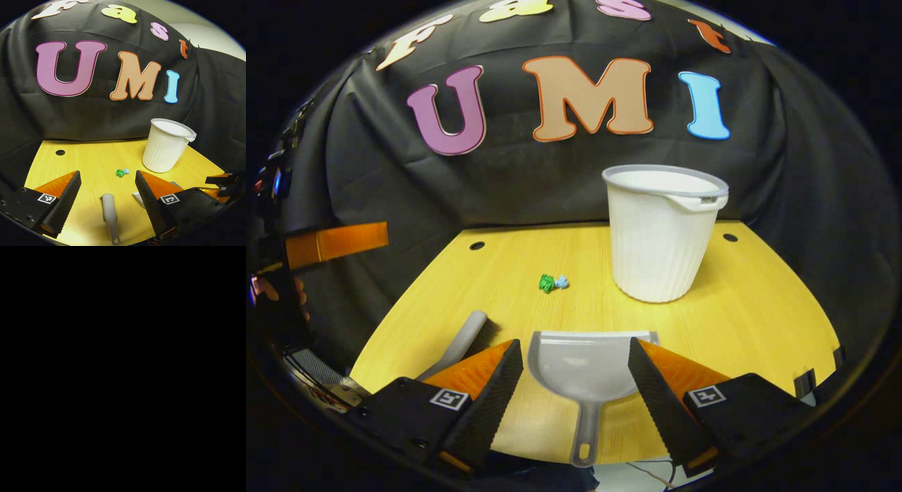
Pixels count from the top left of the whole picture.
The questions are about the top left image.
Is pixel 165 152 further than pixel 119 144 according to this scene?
No

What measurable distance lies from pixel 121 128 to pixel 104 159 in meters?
0.23

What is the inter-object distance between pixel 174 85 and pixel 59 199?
0.76 meters

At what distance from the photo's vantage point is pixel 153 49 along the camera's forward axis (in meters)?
0.46

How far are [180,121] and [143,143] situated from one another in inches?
14.50

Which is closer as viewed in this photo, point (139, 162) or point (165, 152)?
point (165, 152)

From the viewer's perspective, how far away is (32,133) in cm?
44.4

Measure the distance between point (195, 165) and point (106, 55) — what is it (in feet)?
2.71

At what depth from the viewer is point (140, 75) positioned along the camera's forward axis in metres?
0.52

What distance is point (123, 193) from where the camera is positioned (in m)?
0.33

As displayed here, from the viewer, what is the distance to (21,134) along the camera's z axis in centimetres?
37.6

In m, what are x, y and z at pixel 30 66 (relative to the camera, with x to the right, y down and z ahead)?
(-0.404, -0.299, 0.292)

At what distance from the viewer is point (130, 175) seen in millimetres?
423

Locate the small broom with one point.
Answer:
(109,213)

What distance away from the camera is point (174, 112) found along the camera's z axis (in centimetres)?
71.2

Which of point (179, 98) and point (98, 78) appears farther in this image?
point (179, 98)

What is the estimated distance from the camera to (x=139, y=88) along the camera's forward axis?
0.55m

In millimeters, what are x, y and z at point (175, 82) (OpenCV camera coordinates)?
(346, -292, 607)
